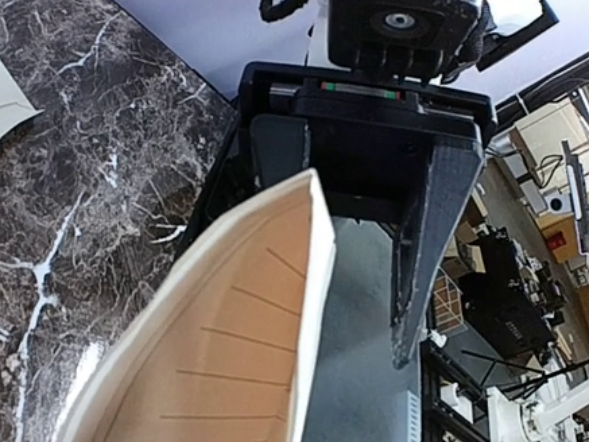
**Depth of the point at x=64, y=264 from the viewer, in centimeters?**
Roughly 36.7cm from the viewpoint.

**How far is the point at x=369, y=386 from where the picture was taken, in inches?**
I'd estimate 25.0in.

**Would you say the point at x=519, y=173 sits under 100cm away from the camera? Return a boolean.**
True

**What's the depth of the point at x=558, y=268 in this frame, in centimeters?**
456.7cm or so.

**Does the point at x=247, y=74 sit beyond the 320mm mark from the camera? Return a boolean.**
False

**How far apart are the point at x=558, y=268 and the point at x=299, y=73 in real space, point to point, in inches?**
Estimated: 209.3in.

